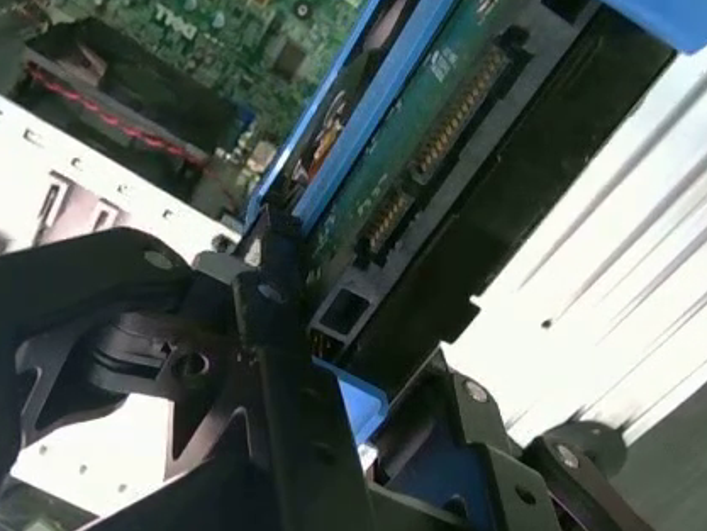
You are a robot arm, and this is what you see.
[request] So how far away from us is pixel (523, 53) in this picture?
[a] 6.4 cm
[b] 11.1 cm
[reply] b
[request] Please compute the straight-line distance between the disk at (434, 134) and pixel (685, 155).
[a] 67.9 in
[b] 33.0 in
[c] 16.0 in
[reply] c
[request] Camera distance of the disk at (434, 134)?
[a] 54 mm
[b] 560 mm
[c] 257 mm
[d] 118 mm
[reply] d
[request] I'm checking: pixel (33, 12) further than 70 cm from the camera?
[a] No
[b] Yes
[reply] a
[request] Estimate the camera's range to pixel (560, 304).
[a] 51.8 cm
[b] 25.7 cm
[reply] a
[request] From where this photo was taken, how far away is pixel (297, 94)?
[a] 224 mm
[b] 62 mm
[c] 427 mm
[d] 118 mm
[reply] c
